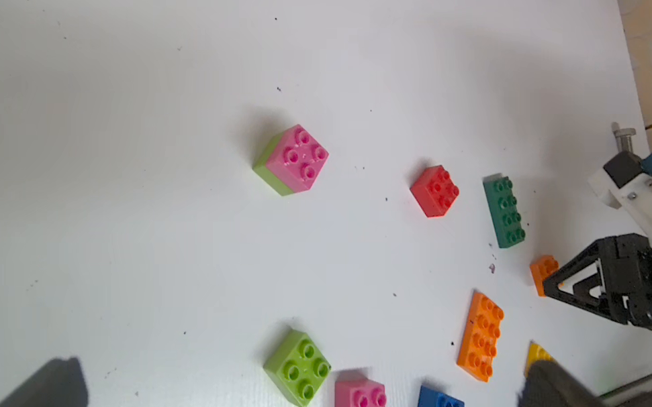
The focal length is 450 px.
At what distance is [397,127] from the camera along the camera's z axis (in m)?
0.410

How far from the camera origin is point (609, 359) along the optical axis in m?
0.559

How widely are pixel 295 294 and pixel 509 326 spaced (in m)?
0.242

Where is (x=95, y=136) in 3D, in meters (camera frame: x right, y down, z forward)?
(-0.142, -0.039, 0.265)

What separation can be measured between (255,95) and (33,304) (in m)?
0.186

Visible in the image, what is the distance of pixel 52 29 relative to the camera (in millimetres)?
254

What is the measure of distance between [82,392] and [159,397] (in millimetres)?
197

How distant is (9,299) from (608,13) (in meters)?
0.825

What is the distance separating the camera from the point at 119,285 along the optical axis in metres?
0.269

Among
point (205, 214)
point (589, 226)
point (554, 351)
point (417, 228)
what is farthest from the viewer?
point (589, 226)

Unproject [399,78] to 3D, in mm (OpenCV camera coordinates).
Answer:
(69, -112, 416)

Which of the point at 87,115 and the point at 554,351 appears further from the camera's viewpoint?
the point at 554,351

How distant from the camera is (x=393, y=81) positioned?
0.412m

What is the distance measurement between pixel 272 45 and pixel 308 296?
0.182m

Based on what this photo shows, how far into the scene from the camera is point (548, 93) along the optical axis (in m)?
0.559

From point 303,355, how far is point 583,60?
0.559 metres

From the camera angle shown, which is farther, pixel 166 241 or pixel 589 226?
pixel 589 226

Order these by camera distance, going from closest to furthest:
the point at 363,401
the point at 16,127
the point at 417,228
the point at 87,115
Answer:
the point at 16,127
the point at 87,115
the point at 363,401
the point at 417,228

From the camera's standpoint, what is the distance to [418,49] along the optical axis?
1.433ft

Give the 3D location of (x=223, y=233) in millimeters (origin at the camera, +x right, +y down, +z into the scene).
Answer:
(-70, 17, 309)

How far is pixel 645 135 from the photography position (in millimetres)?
691

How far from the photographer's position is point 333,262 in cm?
35.8

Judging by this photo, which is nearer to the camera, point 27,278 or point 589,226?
point 27,278
